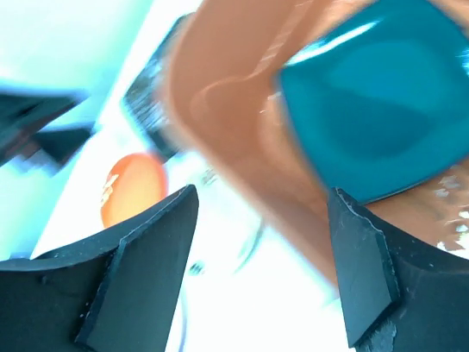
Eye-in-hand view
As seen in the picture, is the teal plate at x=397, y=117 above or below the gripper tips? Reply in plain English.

In the picture, the teal plate at x=397, y=117 is above the gripper tips.

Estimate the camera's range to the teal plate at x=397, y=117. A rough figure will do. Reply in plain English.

The depth is 306 mm.

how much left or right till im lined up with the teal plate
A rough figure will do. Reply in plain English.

Around 115 mm to the right.

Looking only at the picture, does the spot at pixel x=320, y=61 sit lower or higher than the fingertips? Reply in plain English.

In the picture, the spot at pixel x=320, y=61 appears higher than the fingertips.

